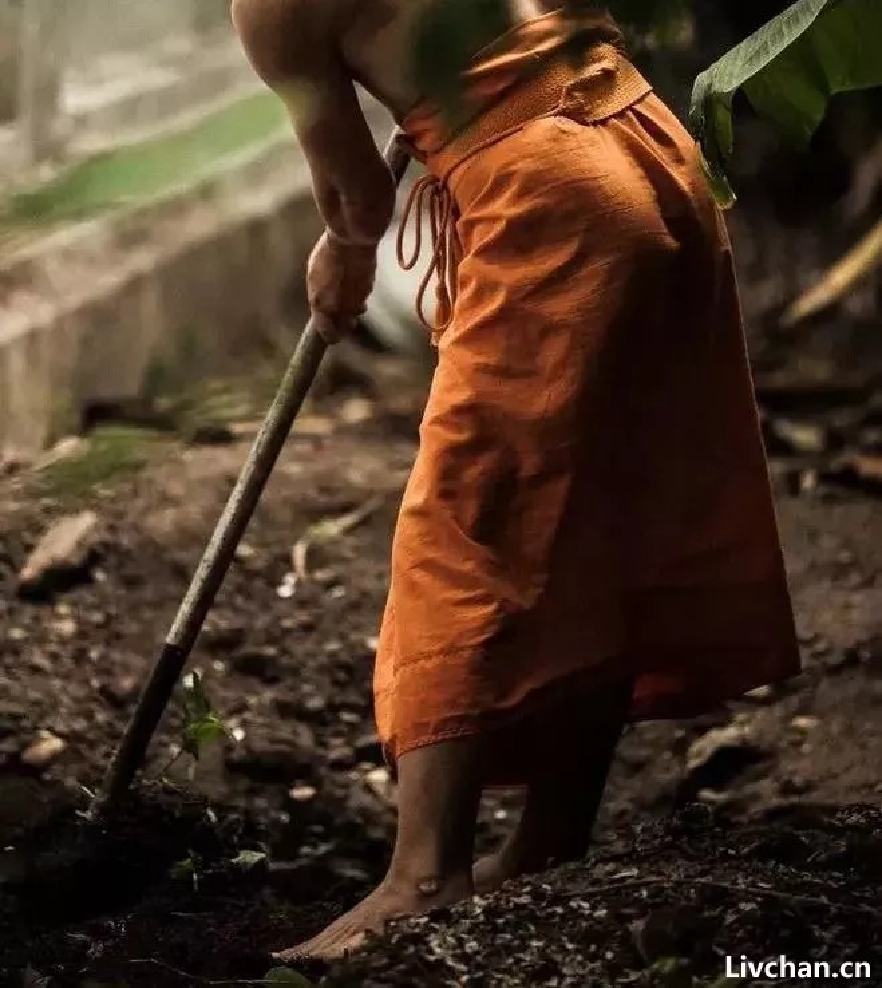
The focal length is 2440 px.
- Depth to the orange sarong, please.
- 2.58 m.
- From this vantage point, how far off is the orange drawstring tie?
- 2.71 m.
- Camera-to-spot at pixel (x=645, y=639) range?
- 2.77 m.
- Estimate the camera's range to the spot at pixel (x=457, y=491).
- 2.61 m.
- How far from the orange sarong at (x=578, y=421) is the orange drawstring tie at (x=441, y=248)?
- 0.28 m.
